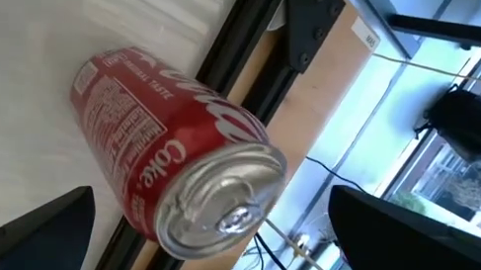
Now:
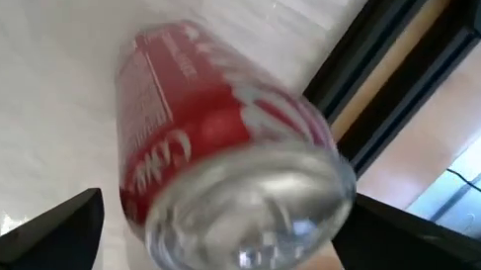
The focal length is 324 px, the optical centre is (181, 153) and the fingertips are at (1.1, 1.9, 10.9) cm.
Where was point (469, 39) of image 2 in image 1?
[291, 72]
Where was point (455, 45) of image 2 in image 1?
[282, 78]
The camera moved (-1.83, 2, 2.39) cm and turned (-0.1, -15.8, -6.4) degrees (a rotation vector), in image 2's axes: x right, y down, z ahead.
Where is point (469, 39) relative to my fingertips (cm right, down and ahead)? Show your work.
In image 1: (291, 72)
Lens distortion: small
With the camera's turn undone = (291, 72) rotated by (0.1, 15.8, 6.4) degrees = (414, 79)
Disparity in x = 414 − 469 = -55 px
Pixels from centre = 414 − 181 = 233 px
Depth = (focal length × move right − pixels from centre × move ahead) ÷ disparity = (324 × (-1.83) − 233 × 2.39) ÷ (-55) = (-592.92 − 556.87) ÷ (-55) = -1149.79 ÷ (-55) = 20.9 cm
Right of the camera ≈ 18.8 cm
Down from the camera ≈ -7.5 cm
From the fingertips = (right, down, depth) − fingertips = (18.8, -7.5, 20.9) − (1.1, 1.9, 10.9) = (17.7, -9.4, 10.0) cm
Is that point where the fingertips would close? no
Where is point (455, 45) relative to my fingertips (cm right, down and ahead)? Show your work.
In image 1: (282, 78)
Lens distortion: small
With the camera's turn undone = (282, 78) rotated by (0.1, 15.8, 6.4) degrees = (402, 85)
Disparity in x = 402 − 455 = -53 px
Pixels from centre = 402 − 181 = 221 px
Depth = (focal length × move right − pixels from centre × move ahead) ÷ disparity = (324 × (-1.83) − 221 × 2.39) ÷ (-53) = (-592.92 − 528.19) ÷ (-53) = -1121.11 ÷ (-53) = 21.2 cm
Right of the camera ≈ 18.2 cm
Down from the camera ≈ -7.1 cm
From the fingertips = (right, down, depth) − fingertips = (18.2, -7.1, 21.2) − (1.1, 1.9, 10.9) = (17.1, -9.0, 10.3) cm
Is that point where the fingertips would close? no
